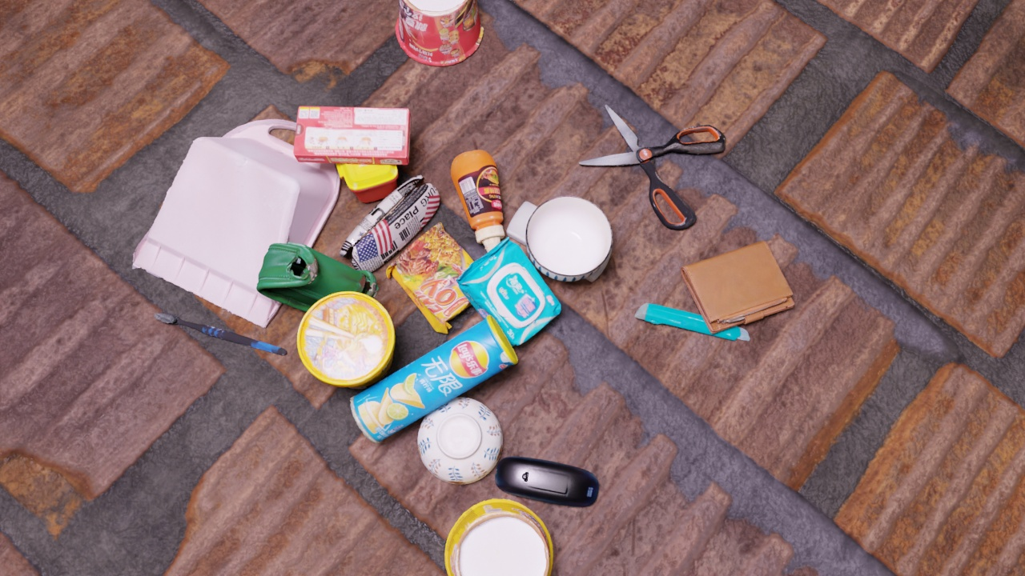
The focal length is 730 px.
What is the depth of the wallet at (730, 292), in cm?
103.4
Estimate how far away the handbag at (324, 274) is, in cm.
96.0
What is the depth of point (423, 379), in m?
0.902
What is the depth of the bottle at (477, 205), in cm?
104.7
